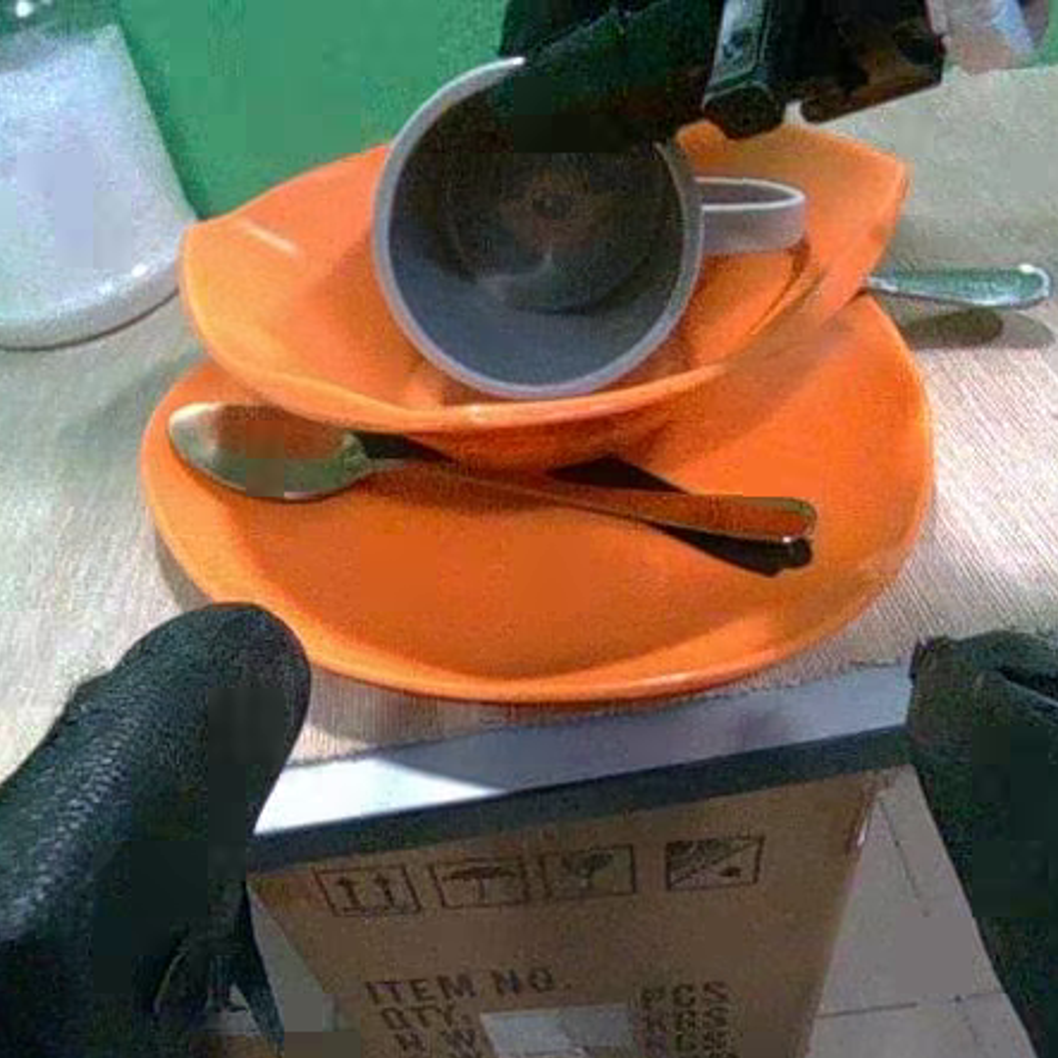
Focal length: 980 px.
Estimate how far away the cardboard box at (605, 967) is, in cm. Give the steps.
Actual span ≈ 32.4 cm
Edges: (337, 1010), (837, 931)
Apparent span = √((837 - 337)² + (1010 - 931)²) = 506 px
Distance from the camera = focal length · actual span / apparent span = 980 · 32.4 / 506 = 62.8 cm
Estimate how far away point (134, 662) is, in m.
0.082
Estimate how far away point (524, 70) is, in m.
0.220
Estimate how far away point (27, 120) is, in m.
0.343
